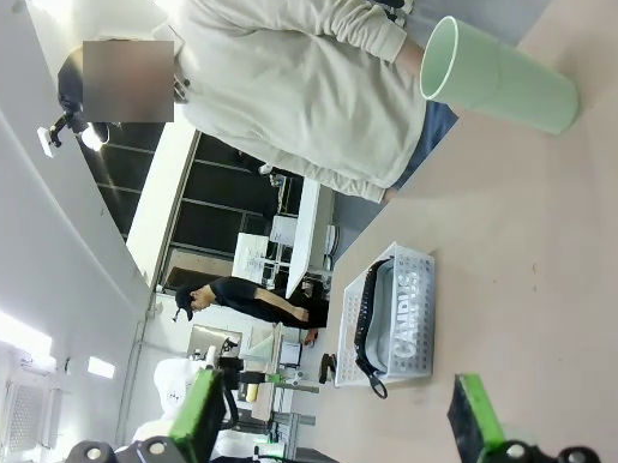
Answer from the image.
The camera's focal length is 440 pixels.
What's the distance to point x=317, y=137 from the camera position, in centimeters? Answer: About 91 cm.
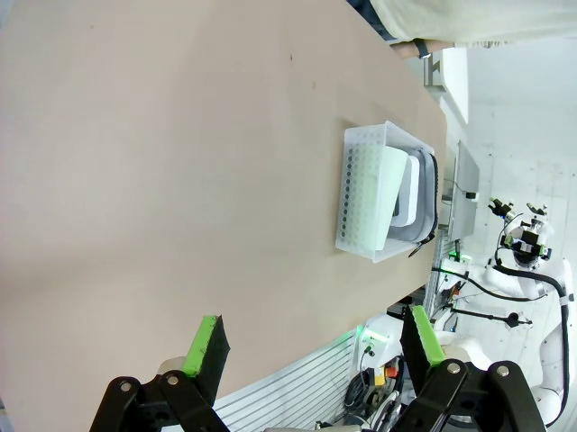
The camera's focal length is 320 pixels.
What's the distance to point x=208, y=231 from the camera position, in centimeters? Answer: About 32 cm.
